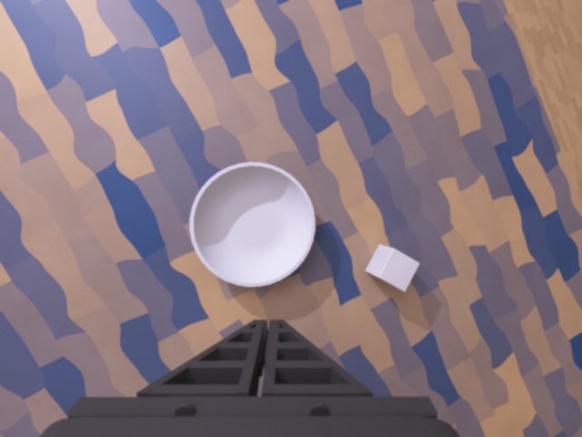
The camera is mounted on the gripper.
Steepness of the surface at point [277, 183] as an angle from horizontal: 46 degrees
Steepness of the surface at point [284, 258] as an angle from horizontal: 44 degrees
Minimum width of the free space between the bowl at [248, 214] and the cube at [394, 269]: 6.7 cm
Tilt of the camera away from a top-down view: 9 degrees
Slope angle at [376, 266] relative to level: 90 degrees
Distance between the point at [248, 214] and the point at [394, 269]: 14.1 cm
